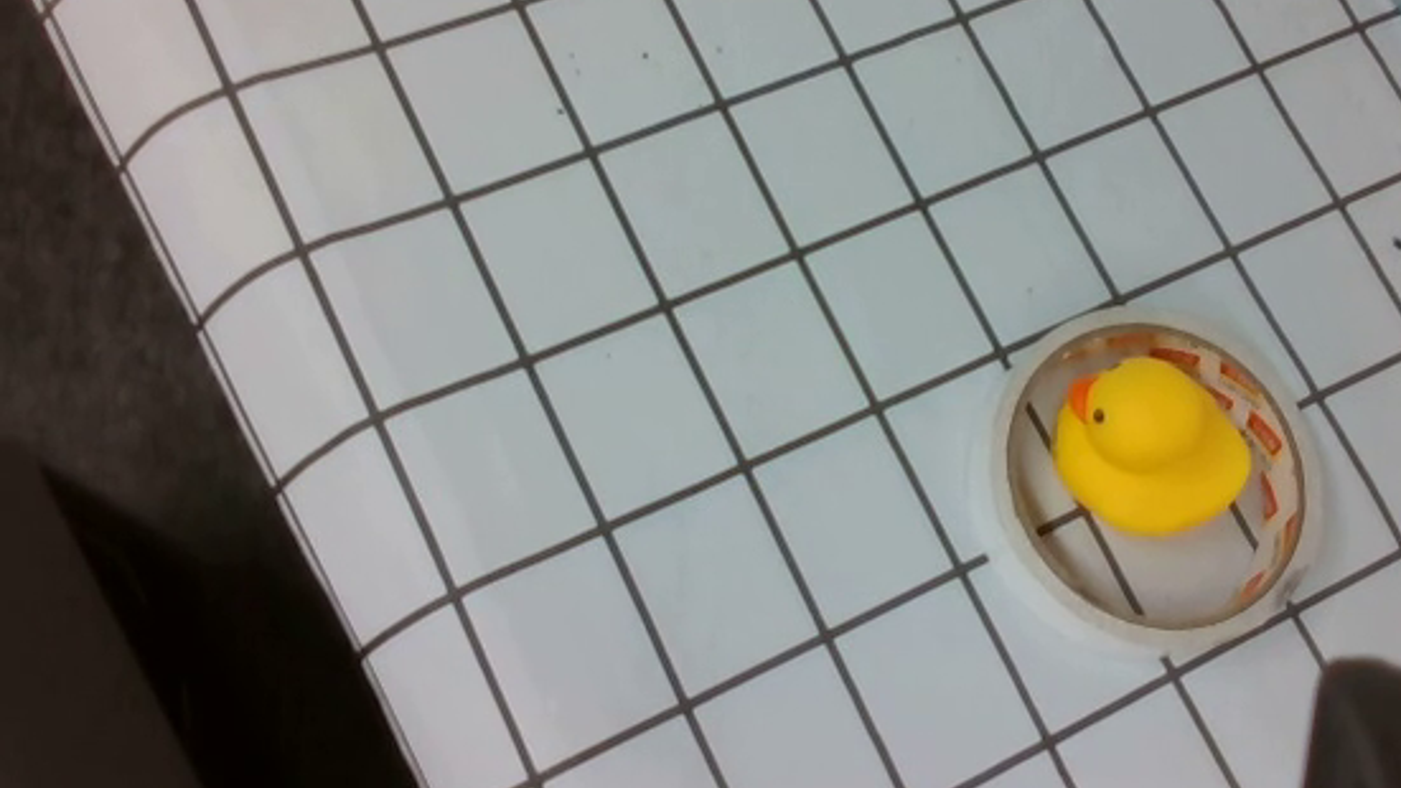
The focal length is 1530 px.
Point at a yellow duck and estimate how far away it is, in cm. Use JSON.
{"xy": [1150, 453], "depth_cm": 38.7}
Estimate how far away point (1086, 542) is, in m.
0.413
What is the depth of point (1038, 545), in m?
0.401
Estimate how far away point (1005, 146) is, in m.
0.447
